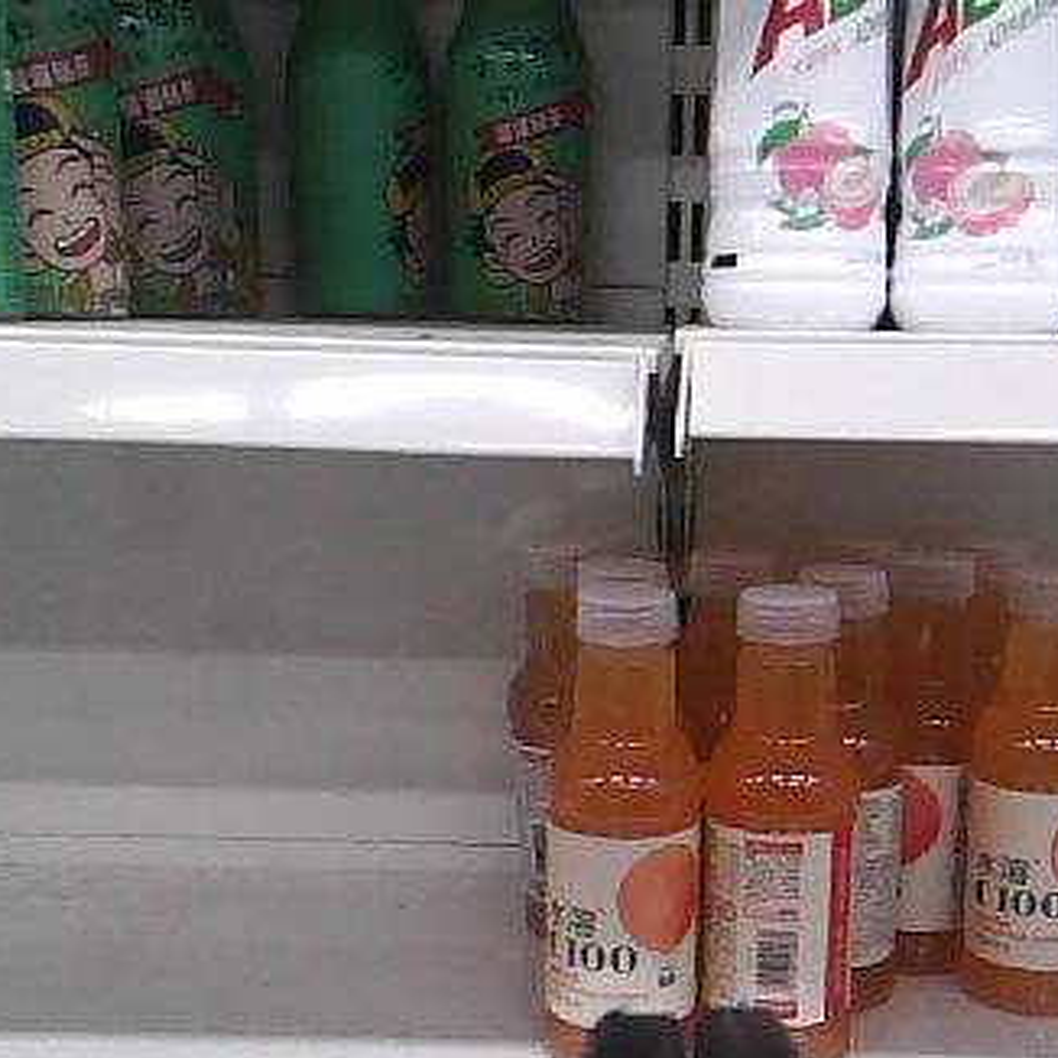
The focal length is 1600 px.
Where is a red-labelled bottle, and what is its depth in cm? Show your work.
Position in the image: (868, 715)
Edges: (843, 565), (892, 994)
Size in pixels = √((892 - 843)² + (994 - 565)²) = 432 px
Physical size ≈ 19.6 cm
Distance = focal length · physical size / size in pixels = 1600 · 19.6 / 432 = 72.6 cm
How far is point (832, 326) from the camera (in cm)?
54.1
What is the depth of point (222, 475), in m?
0.825
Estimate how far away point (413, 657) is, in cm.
84.9
